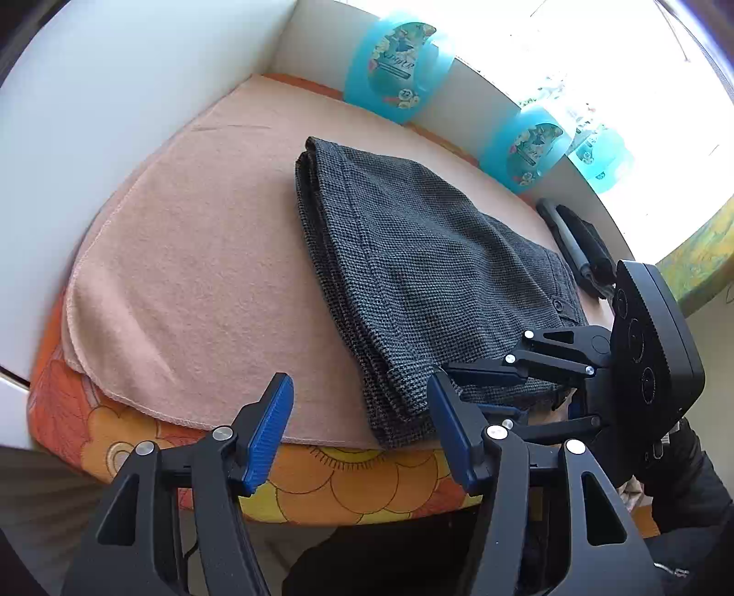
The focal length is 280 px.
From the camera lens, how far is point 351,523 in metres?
0.124

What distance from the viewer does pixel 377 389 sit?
148 mm

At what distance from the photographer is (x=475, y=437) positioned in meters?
0.071

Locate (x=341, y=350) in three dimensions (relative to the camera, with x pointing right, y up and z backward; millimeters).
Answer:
(-12, -28, -174)

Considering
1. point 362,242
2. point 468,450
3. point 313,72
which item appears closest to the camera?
point 468,450

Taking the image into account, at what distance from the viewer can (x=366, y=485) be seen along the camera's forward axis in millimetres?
140

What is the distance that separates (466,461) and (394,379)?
67 millimetres

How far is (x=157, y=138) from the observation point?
7.05 inches

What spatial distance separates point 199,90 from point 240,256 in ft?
0.789

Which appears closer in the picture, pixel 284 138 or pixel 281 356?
pixel 281 356

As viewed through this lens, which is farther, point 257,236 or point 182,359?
point 257,236

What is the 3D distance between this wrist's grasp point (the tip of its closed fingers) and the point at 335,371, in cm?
3.9

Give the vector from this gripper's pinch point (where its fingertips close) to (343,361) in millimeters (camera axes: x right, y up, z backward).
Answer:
(-10, 0, -41)

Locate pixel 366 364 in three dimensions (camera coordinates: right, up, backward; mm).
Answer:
(3, -33, -157)

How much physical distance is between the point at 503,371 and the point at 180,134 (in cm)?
34.2

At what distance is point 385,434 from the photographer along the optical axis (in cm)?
14.0

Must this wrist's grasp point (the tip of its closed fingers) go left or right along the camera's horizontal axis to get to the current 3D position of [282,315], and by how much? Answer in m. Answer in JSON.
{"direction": "left", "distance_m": 0.048}

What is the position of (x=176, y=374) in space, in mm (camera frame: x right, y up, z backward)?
(-97, -36, -123)

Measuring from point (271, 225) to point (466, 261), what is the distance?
16.3cm

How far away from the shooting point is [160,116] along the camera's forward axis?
0.552ft

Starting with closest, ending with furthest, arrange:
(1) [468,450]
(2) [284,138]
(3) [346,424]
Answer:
(1) [468,450]
(3) [346,424]
(2) [284,138]

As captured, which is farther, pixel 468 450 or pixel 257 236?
pixel 257 236

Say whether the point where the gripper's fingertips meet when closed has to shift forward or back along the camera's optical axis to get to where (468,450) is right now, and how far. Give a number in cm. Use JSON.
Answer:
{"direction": "back", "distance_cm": 6.3}

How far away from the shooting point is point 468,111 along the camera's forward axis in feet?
1.518

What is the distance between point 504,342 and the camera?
0.212 m

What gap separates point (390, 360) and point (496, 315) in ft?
0.439

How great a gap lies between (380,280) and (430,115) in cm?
50.8
